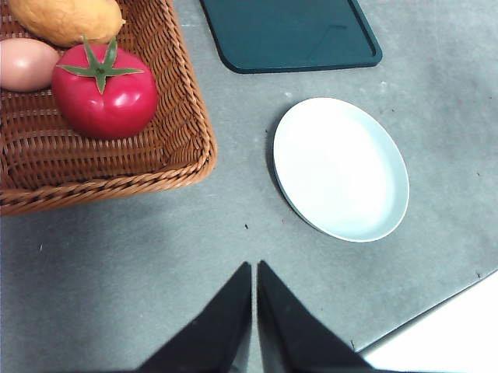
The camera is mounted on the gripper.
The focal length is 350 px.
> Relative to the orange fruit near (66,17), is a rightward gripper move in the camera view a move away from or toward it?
Away from.
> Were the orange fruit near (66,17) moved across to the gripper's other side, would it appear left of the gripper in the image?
No.
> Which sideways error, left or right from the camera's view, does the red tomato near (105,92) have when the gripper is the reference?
Left.
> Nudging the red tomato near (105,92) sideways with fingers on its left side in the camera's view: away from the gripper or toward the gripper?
Toward the gripper.
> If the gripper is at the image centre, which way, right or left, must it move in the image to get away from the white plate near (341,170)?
Left.
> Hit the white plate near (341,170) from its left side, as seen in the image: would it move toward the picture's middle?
No.
